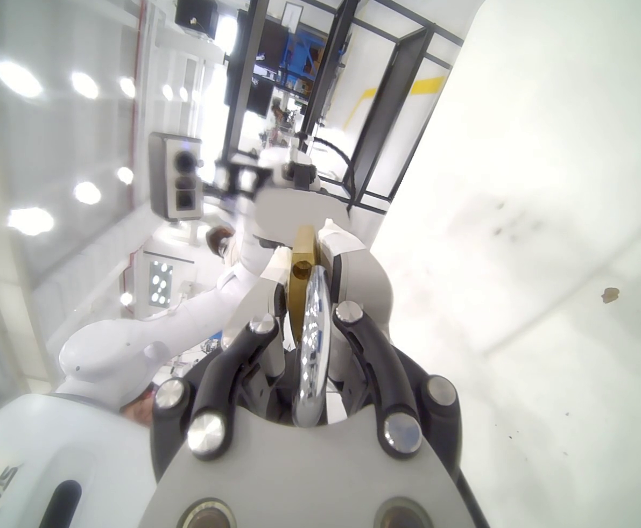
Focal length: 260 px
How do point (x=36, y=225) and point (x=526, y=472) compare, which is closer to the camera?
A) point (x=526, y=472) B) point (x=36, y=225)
A) point (x=526, y=472)
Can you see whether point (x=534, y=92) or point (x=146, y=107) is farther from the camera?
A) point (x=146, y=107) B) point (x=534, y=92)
A) point (x=146, y=107)
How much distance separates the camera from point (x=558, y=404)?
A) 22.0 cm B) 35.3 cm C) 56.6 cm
A) 22.0 cm
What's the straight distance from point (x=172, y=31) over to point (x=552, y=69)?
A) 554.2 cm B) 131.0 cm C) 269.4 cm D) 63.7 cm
A) 554.2 cm
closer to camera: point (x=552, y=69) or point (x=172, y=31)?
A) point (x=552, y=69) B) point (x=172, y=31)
A) point (x=552, y=69)
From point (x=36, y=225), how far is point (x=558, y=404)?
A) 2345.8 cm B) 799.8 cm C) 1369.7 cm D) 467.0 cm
D) 467.0 cm
